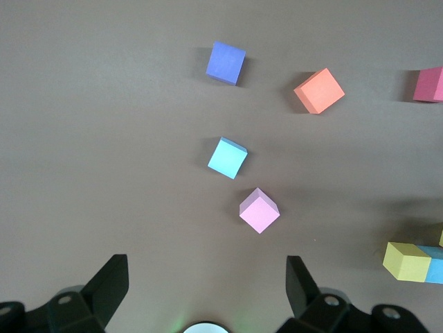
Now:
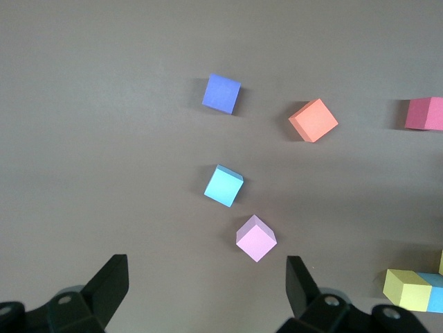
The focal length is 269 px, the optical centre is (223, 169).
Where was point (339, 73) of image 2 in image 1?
[347, 41]
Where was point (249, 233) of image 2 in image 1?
[252, 205]
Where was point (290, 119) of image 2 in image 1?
[295, 90]
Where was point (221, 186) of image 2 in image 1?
[224, 158]
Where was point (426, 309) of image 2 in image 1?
[424, 280]
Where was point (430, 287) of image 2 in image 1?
[429, 259]
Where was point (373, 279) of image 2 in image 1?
[374, 252]
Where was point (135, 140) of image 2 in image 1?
[138, 112]
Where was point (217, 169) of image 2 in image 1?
[221, 141]
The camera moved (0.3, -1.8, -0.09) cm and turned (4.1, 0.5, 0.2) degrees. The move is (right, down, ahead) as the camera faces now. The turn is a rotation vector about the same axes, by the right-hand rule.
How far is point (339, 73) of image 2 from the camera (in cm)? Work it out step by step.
Match in image 1: (347, 41)
Lens distortion: small
Without the rotation = (347, 41) rotated by (-4.1, -0.5, -0.2) degrees = (340, 64)
Parallax in y = 64 - 73 = -9 px, too small to triangulate
Estimated depth ≈ 55.9 cm
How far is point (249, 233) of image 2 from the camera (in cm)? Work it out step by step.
Match in image 1: (252, 205)
Lens distortion: small
Without the rotation = (252, 205) rotated by (-4.1, -0.5, -0.2) degrees = (250, 225)
Parallax in y = 225 - 233 = -8 px, too small to triangulate
Estimated depth ≈ 55.4 cm
